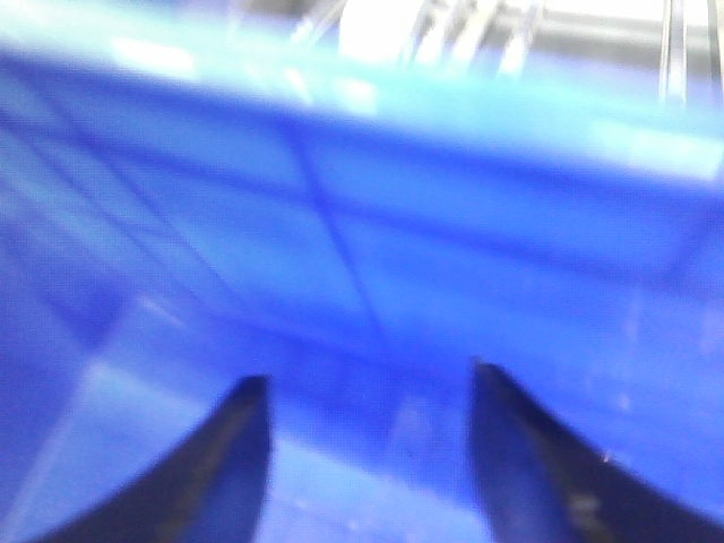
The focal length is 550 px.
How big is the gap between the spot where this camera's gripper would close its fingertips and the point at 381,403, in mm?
106

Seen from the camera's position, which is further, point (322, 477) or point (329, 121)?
point (322, 477)

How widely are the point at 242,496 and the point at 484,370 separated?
0.05 meters

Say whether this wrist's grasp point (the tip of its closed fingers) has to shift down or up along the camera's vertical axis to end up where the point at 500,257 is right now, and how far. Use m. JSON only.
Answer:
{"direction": "up", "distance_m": 0.032}

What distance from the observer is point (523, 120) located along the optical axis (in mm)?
88

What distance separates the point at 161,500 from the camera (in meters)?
0.07

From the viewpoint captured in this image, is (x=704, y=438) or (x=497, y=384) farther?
(x=704, y=438)

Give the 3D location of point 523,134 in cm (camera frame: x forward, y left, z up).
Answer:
(8.6, -2.4, 1.9)

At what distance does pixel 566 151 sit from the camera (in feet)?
0.27

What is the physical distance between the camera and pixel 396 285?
13.6 centimetres

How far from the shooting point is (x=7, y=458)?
214mm

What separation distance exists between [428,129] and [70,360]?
0.680ft

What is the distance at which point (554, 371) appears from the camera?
14.7 cm

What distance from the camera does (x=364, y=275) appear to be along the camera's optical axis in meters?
0.14

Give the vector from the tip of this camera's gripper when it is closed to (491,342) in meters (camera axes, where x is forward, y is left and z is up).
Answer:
(0.029, -0.032, 0.010)

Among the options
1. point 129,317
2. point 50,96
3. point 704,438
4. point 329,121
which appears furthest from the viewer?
point 129,317

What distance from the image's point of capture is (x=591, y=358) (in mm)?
132

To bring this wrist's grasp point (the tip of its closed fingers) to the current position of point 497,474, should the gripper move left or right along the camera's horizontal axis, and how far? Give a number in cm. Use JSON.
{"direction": "right", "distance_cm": 2.2}

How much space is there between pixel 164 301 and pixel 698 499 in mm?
215

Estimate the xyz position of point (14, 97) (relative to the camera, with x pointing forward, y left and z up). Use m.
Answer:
(0.121, 0.076, 0.035)

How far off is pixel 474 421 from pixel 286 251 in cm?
6.2

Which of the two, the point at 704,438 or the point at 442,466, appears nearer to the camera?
the point at 704,438

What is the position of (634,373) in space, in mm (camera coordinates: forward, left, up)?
(131, -63, -27)

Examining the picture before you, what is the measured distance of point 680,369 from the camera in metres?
0.12

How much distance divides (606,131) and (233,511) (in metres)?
0.08

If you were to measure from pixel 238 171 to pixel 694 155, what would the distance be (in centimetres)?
8.2

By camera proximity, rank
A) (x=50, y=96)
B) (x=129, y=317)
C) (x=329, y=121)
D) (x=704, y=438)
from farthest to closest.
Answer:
1. (x=129, y=317)
2. (x=704, y=438)
3. (x=50, y=96)
4. (x=329, y=121)
